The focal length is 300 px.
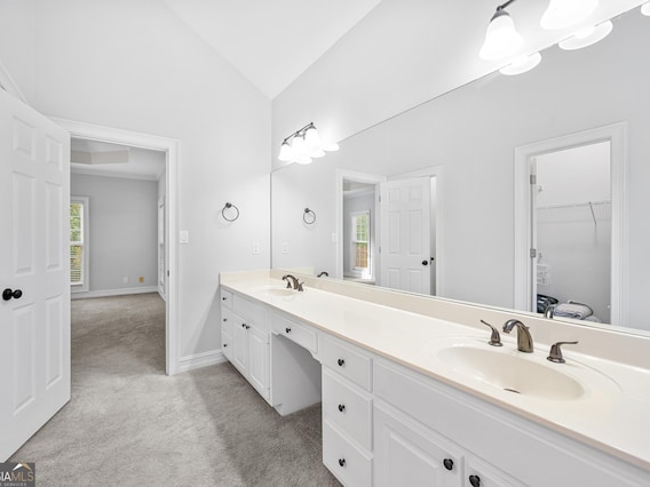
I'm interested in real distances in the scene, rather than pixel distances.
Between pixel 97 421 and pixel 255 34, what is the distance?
3109mm

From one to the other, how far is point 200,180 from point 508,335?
263 cm

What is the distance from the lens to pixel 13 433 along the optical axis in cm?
165

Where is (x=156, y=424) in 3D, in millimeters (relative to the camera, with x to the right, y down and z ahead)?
(-1057, 1138, 1912)

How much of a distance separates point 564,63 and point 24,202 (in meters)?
2.74

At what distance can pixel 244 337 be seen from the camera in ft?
7.57

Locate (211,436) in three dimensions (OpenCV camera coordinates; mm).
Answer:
(-669, 1137, 1793)

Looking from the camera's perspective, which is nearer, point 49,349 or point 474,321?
point 474,321

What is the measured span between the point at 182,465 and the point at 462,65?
8.01 feet

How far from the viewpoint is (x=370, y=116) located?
6.65ft

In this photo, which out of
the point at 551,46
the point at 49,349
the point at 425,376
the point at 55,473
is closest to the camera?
the point at 425,376

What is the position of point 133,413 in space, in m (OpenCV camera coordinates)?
(-1.28, 1.14, 2.04)

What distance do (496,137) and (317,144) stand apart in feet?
4.74

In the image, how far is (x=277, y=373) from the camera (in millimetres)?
1930

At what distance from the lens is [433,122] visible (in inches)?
62.3

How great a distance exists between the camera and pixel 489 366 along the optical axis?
1098 millimetres

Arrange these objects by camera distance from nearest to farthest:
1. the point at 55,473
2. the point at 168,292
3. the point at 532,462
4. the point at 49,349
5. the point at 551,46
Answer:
the point at 532,462, the point at 551,46, the point at 55,473, the point at 49,349, the point at 168,292

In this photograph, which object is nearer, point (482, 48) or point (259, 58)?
point (482, 48)

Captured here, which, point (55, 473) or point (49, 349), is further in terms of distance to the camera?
point (49, 349)

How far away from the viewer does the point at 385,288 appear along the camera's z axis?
1.86m

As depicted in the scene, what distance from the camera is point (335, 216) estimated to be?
2.30 metres

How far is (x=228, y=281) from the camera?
2.87m

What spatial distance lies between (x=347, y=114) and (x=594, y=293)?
71.3 inches
